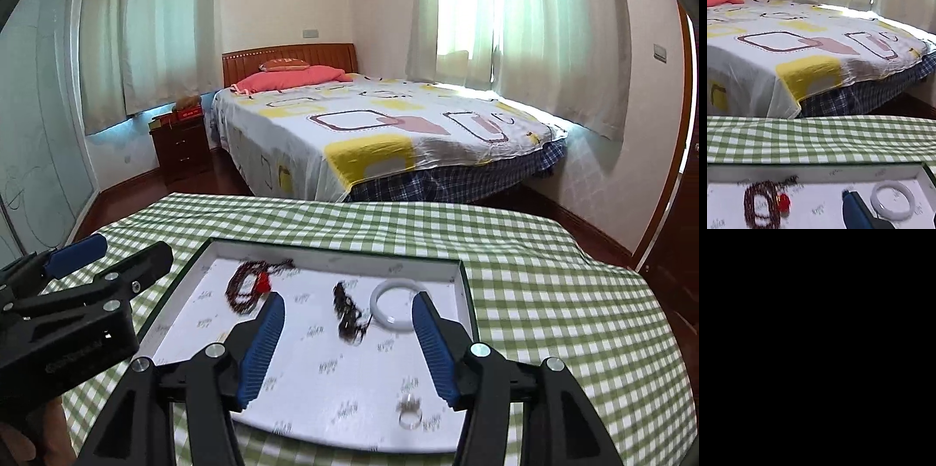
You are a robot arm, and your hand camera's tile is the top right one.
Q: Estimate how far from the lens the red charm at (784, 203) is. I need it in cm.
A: It's about 27.2 cm away.
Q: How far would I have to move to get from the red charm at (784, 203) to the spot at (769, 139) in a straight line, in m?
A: Approximately 0.169 m.
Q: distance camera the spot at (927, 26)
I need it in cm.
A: The spot at (927, 26) sits about 144.3 cm away.
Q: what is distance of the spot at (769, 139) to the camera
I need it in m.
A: Approximately 0.421 m.
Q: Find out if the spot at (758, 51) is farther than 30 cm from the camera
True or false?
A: True
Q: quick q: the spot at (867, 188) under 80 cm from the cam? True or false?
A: True
